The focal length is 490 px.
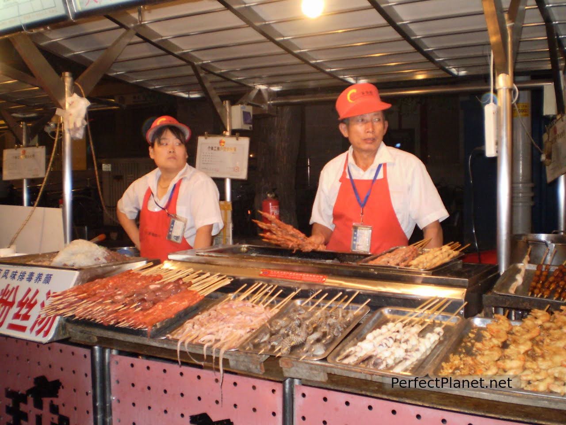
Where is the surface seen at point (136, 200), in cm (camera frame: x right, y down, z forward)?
(-142, -11, 472)

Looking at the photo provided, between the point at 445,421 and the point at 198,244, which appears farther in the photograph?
the point at 198,244

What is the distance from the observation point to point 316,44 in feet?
15.8

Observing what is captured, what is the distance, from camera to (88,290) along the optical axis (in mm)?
2758

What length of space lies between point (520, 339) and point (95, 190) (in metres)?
11.9

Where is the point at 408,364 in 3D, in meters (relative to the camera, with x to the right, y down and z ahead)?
(0.51, 0.61, 1.97)

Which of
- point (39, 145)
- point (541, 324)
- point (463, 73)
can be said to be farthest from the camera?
point (39, 145)

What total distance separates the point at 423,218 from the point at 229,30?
2463 mm

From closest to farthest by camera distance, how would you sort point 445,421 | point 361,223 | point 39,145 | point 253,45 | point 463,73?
1. point 445,421
2. point 361,223
3. point 253,45
4. point 463,73
5. point 39,145

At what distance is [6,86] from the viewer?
6.68 metres

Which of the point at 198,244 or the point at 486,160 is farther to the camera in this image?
the point at 486,160

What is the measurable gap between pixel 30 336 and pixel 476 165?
931cm

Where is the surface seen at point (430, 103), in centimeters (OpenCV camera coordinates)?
(436, -320, 1432)

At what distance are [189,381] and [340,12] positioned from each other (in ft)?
10.3

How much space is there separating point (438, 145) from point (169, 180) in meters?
11.7

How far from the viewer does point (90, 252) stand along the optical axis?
321 cm

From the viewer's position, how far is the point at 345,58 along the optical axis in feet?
17.2

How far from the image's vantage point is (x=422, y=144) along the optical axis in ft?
48.1

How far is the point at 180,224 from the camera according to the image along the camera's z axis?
4207 mm

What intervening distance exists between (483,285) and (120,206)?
351 centimetres

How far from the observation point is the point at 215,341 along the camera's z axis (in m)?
2.25

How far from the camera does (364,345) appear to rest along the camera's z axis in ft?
6.81

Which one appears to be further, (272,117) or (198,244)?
(272,117)
